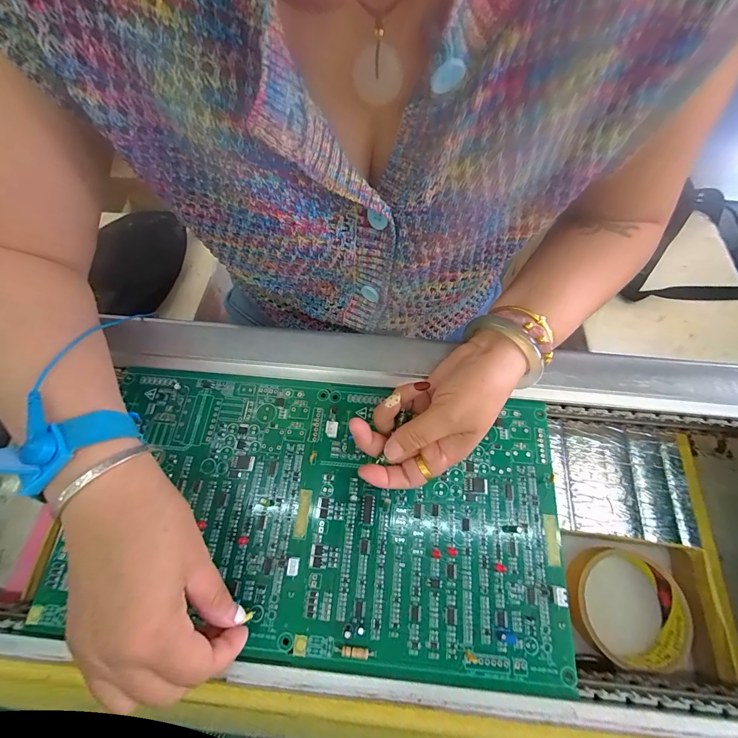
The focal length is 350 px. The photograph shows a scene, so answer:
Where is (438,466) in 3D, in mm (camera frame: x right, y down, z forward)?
(48, 67, 242)

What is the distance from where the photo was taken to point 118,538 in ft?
0.570

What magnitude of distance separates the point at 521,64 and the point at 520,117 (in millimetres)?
22

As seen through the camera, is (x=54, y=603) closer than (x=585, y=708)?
No

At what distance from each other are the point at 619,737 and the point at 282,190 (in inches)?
14.86

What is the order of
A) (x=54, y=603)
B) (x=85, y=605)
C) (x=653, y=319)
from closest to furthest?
(x=85, y=605), (x=54, y=603), (x=653, y=319)

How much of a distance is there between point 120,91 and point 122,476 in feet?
0.652

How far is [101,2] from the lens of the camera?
15.2 centimetres

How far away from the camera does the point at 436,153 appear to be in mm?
203

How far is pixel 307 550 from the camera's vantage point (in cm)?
24.8

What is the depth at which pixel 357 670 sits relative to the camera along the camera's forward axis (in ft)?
0.720

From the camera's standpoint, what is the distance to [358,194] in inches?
8.65

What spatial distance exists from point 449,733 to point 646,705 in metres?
0.125

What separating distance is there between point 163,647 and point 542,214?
33.0 cm

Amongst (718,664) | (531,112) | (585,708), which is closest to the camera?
(531,112)

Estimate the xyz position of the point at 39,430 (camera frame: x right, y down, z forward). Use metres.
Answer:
(-0.170, 0.032, 0.180)

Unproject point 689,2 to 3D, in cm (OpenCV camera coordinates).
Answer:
(14.2, -16.2, 15.5)

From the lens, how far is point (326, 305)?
1.074 ft

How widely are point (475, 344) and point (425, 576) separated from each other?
16.6 cm

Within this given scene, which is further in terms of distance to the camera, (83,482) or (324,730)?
(324,730)

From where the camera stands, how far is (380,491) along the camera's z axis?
0.262 metres

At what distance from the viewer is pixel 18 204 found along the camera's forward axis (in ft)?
0.682

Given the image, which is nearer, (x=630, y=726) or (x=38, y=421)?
(x=38, y=421)
